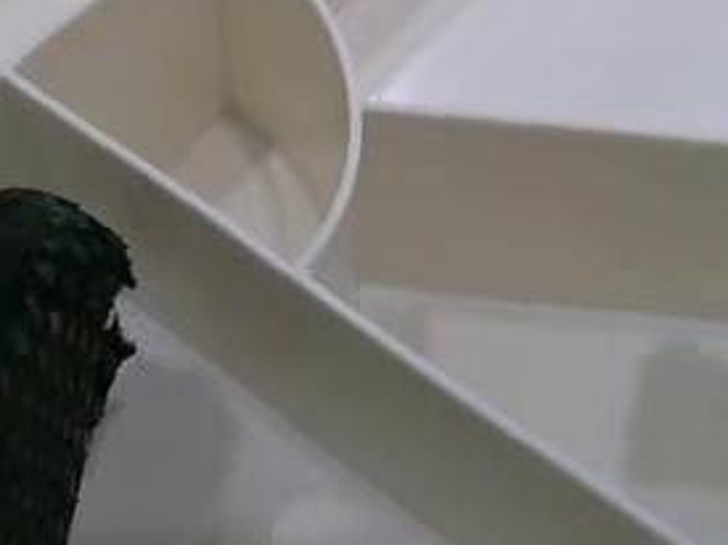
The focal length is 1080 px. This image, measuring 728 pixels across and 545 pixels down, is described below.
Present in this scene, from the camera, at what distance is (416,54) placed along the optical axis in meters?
0.186

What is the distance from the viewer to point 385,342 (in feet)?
0.341

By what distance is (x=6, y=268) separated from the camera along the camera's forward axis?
0.079 metres

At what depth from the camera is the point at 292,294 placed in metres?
0.110

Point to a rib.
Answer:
(493, 493)

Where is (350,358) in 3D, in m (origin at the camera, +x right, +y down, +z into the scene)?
(-0.001, 0.009, 0.109)

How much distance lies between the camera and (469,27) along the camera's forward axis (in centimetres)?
18.9

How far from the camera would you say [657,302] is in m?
0.154

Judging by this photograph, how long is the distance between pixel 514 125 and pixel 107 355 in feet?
0.197

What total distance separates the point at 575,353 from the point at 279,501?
49 mm

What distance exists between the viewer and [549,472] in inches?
3.93

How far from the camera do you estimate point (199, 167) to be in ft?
0.541

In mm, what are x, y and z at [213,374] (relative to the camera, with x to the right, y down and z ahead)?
(-20, 13, 142)
